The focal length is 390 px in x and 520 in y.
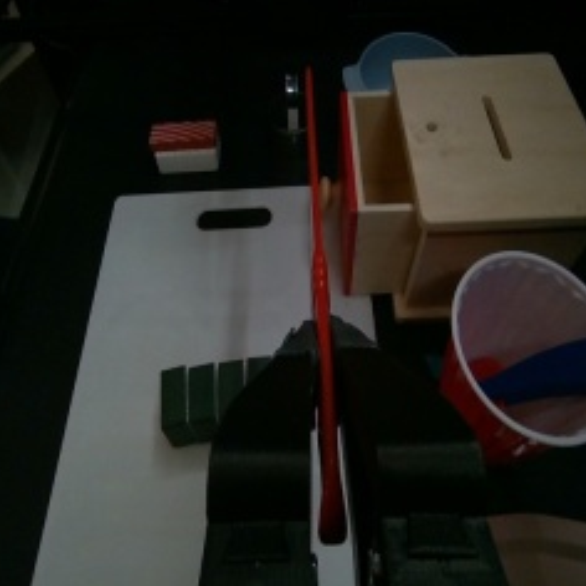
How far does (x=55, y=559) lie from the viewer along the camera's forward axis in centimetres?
28.3

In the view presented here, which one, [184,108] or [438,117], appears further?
[184,108]

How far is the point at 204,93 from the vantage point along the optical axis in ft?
1.66

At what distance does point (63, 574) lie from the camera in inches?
10.99

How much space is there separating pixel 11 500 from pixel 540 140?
0.48 m

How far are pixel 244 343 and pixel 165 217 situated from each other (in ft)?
0.49

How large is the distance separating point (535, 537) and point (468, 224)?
18.0cm

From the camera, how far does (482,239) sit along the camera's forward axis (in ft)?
1.00

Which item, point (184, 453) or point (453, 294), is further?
point (453, 294)

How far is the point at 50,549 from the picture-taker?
0.939 ft

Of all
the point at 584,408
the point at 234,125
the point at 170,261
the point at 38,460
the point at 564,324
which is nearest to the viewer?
the point at 584,408

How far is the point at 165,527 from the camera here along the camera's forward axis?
0.961ft

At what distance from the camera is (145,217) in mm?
419

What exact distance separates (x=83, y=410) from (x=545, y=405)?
367 millimetres

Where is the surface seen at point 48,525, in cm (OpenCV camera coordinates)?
(-18.7, 13.3, 29.3)

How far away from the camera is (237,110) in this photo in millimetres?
492

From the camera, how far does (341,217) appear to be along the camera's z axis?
378 mm

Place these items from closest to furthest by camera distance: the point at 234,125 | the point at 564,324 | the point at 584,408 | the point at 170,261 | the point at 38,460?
the point at 584,408 < the point at 564,324 < the point at 38,460 < the point at 170,261 < the point at 234,125

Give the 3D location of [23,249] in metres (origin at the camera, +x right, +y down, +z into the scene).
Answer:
(-0.282, -0.034, 0.401)

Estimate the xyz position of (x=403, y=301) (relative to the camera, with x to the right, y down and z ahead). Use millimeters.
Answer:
(105, 6, 369)

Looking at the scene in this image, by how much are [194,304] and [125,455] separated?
117mm

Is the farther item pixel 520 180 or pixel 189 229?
pixel 189 229

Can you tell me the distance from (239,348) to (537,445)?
0.23m
